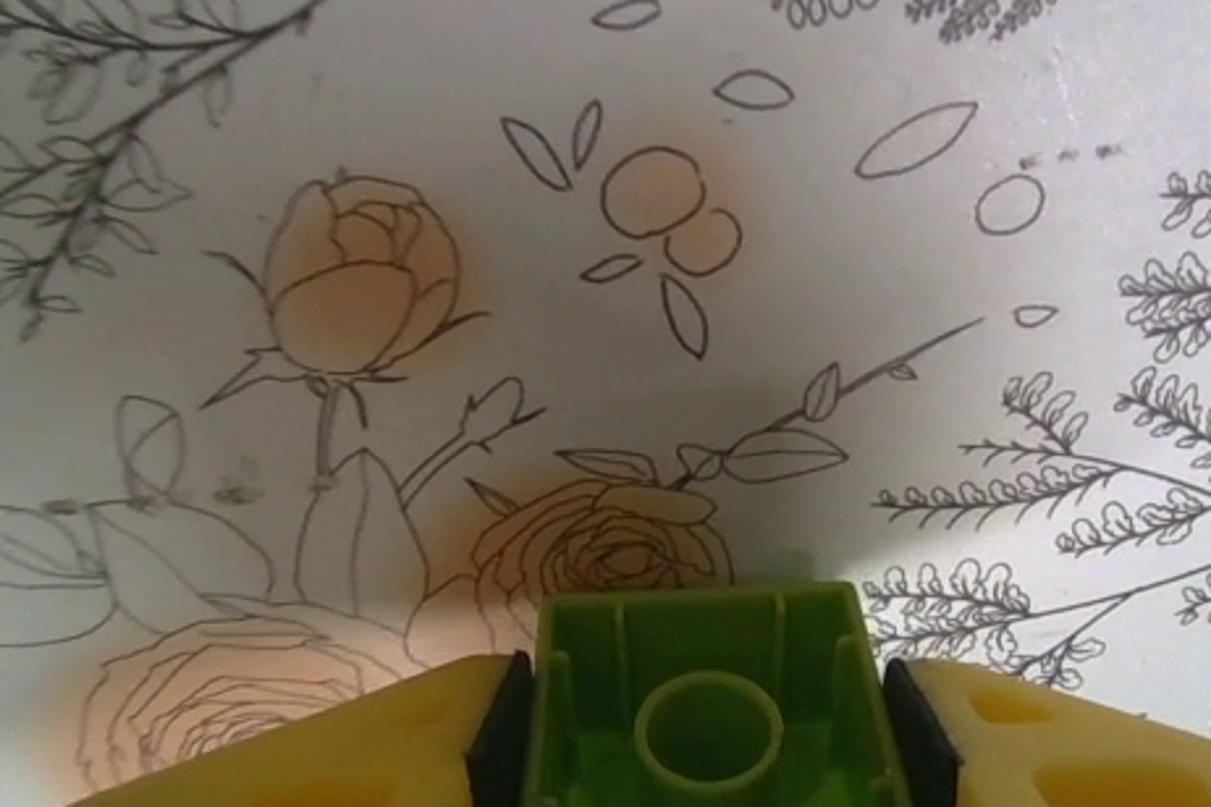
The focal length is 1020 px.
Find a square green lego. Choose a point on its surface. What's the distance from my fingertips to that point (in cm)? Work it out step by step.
Where the fingertips would meet: at (712, 705), depth ~ 9.4 cm
Square green lego: at (716, 803), depth ~ 8.6 cm
Forward = object depth - fingertip depth = 8.6 - 9.4 = -0.8 cm
Right of the fingertips ~ 0.0 cm
Down from the fingertips ~ 0.5 cm
Distance = sqrt(forward**2 + right**2 + down**2) = sqrt((-0.8)**2 + 0.0**2 + 0.5**2) = 0.9 cm
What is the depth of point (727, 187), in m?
0.09
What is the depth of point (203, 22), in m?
0.08
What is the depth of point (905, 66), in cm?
8.5
